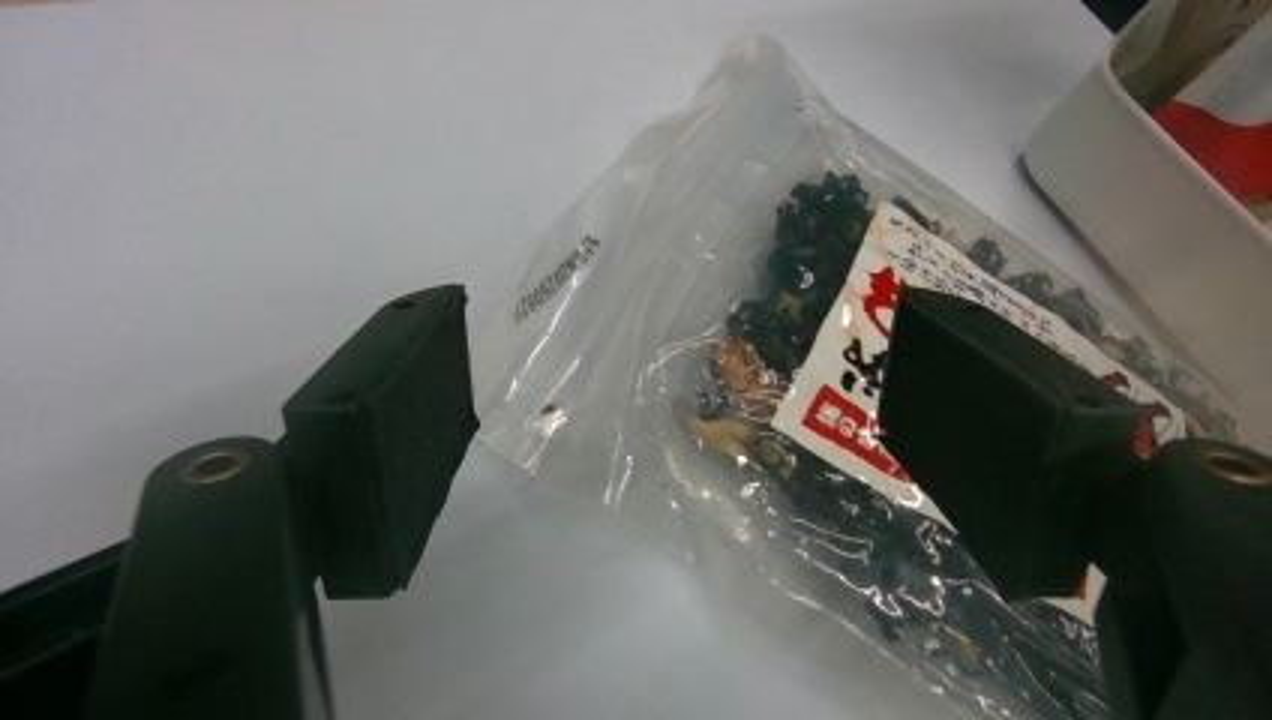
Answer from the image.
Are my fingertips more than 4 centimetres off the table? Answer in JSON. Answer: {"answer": true}
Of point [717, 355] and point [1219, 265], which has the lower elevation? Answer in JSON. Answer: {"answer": "point [717, 355]"}
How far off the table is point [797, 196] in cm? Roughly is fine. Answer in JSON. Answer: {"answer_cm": 2}
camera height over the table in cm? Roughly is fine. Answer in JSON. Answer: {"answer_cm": 14}
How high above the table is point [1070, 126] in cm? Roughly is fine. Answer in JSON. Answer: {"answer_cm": 3}
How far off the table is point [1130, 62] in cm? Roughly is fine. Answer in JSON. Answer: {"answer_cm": 6}
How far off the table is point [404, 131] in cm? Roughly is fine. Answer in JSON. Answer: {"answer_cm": 0}
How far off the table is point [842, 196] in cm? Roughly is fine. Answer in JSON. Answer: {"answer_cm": 2}
